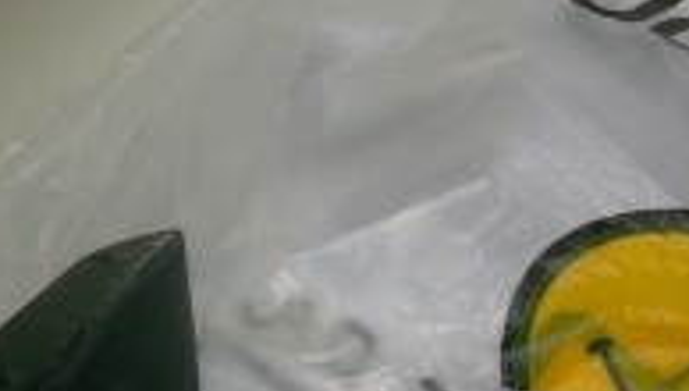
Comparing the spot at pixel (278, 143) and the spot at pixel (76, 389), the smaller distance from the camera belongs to the spot at pixel (76, 389).
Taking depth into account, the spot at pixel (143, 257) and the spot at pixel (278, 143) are 92 mm apart.
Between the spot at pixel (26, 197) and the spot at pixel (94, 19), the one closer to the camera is the spot at pixel (26, 197).
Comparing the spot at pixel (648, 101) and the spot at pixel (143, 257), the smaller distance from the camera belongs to the spot at pixel (143, 257).
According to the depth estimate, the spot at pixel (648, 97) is 191 mm from the camera.
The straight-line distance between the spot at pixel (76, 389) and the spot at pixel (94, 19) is 124 mm.
